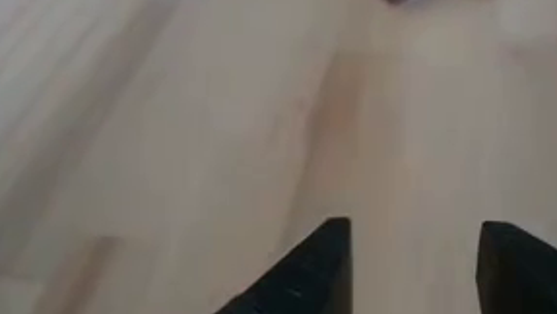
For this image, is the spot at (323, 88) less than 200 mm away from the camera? nope
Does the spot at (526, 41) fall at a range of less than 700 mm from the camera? yep
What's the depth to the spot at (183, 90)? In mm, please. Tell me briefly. That's 342 mm.
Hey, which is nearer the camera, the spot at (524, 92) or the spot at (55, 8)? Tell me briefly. The spot at (524, 92) is closer.
